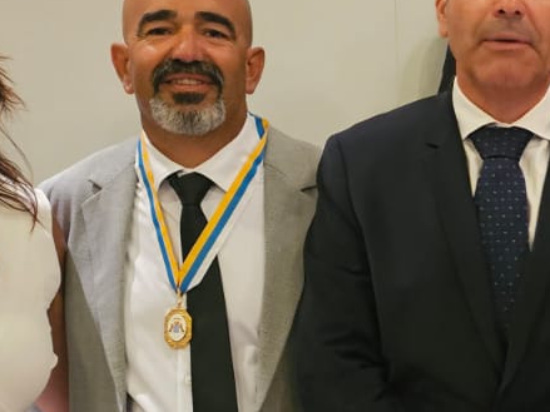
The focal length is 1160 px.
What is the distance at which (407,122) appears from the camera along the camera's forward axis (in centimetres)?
213

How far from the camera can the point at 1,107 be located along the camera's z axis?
244 centimetres

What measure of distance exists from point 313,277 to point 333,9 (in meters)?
1.67

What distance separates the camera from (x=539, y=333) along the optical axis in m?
1.91

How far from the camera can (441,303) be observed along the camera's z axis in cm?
195

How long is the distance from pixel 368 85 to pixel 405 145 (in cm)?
153

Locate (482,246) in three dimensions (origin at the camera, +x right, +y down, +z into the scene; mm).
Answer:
(356, 70, 1988)

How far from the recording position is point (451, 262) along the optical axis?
197 centimetres

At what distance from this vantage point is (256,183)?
238cm

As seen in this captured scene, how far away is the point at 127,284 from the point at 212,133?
1.10 ft

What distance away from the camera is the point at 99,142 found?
372 cm

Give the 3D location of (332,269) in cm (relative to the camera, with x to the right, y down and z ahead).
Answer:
(10, 11, 205)

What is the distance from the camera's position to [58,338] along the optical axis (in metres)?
2.46

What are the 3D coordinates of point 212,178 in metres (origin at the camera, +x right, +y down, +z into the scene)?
(-0.11, -0.05, 2.37)

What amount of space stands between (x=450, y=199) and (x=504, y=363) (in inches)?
11.8

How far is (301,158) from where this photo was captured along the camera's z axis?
242 cm

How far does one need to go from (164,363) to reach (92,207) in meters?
0.36

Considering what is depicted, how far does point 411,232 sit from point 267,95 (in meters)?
1.71
